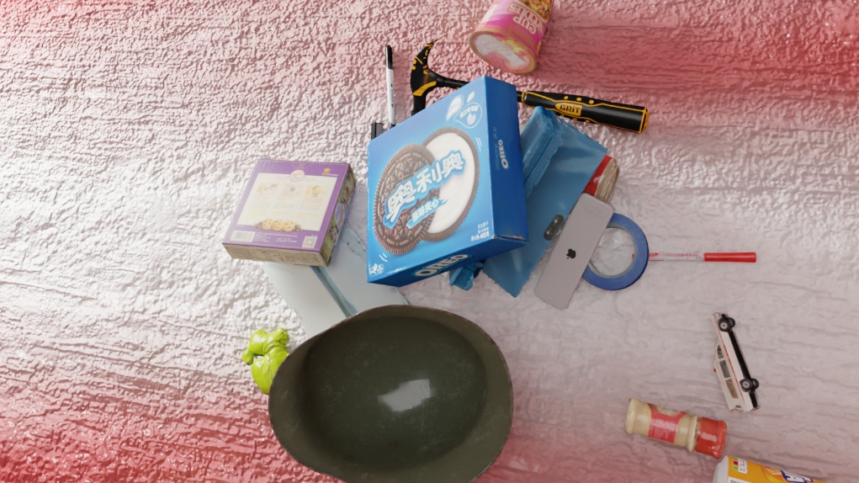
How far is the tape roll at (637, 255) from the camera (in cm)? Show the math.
Edges: (633, 220), (599, 288)
Physical size ~ 9.3 cm
Size in pixels = sqrt((633 - 599)**2 + (288 - 220)**2) = 76 px
Focal length ~ 770 px
Depth = focal length * physical size / size in pixels = 770 * 9.3 / 76 = 94.2 cm
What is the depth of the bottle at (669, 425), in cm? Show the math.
Edges: (626, 416), (725, 441)
Physical size ~ 11.6 cm
Size in pixels = sqrt((725 - 626)**2 + (441 - 416)**2) = 102 px
Depth = focal length * physical size / size in pixels = 770 * 11.6 / 102 = 87.6 cm
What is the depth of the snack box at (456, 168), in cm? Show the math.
Edges: (511, 85), (370, 281)
Physical size ~ 29.0 cm
Size in pixels = sqrt((511 - 370)**2 + (281 - 85)**2) = 241 px
Depth = focal length * physical size / size in pixels = 770 * 29.0 / 241 = 92.7 cm
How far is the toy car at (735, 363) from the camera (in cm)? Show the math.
Edges: (713, 313), (749, 411)
Physical size ~ 11.9 cm
Size in pixels = sqrt((749 - 713)**2 + (411 - 313)**2) = 104 px
Depth = focal length * physical size / size in pixels = 770 * 11.9 / 104 = 88.1 cm
